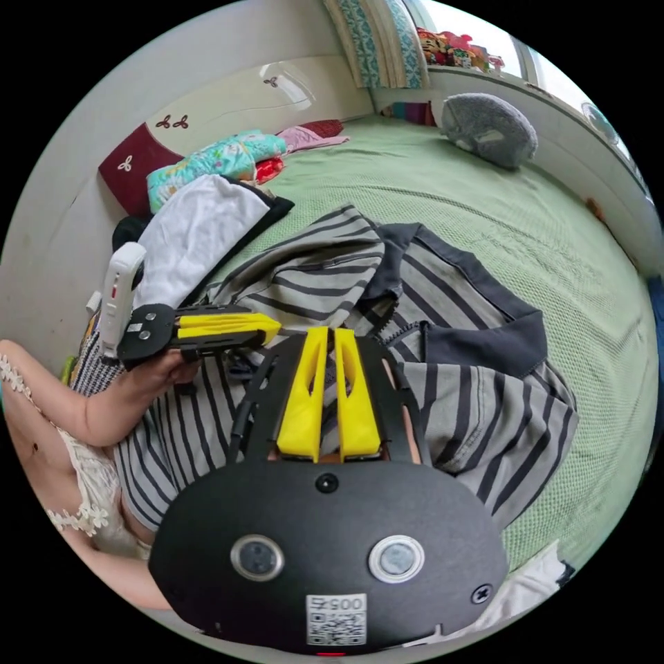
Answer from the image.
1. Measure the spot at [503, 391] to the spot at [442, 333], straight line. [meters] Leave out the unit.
0.092
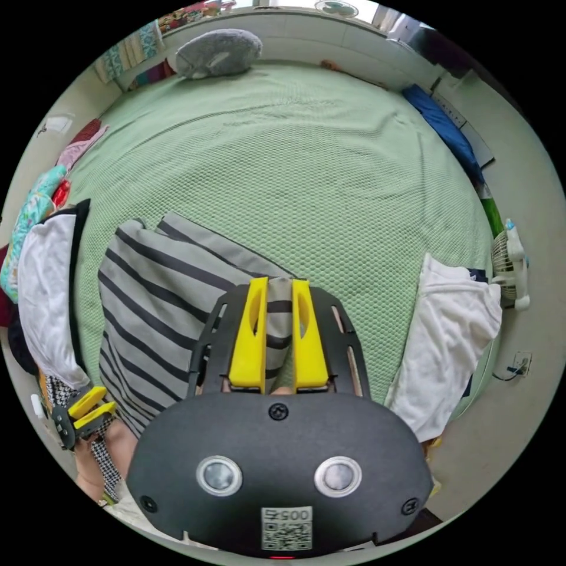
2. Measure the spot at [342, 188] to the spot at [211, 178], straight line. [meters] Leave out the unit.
0.222
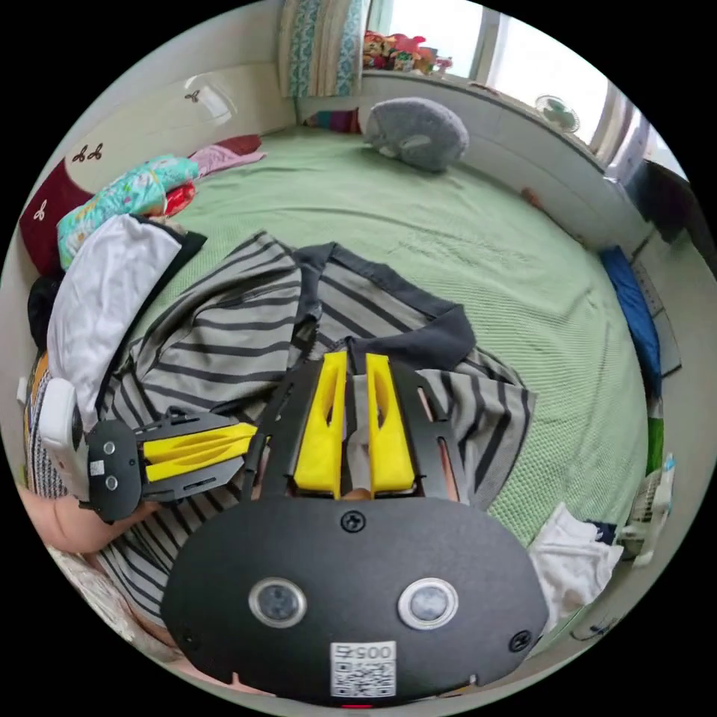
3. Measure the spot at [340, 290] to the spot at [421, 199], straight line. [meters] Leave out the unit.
0.451
